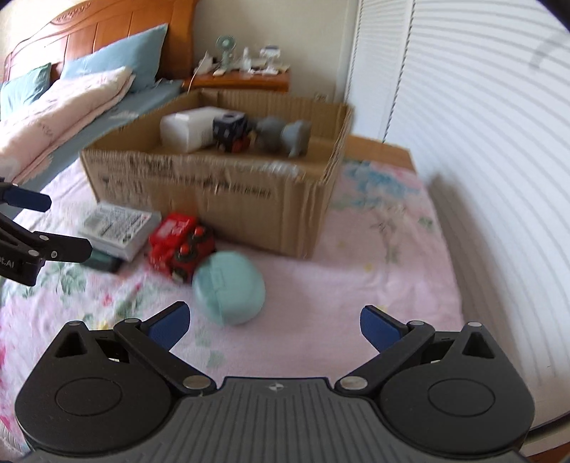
I want to know how far the spot at pixel [147, 306] is from the camera.
Answer: Approx. 18.2 cm.
I want to know how far the spot at pixel [113, 354] is from the camera.
Answer: Approx. 7.4 cm.
I want to know how far the spot at pixel [194, 174] is from the camera.
Answer: Approx. 18.5 cm.
I want to know how far the spot at pixel [424, 230] is from the camera.
Answer: Approx. 25.3 cm.
I want to know how far the spot at pixel [198, 198] is from the camera.
Answer: Approx. 20.1 cm.
I want to know how far the spot at pixel [317, 118] is from the camera.
Answer: Approx. 35.6 cm.
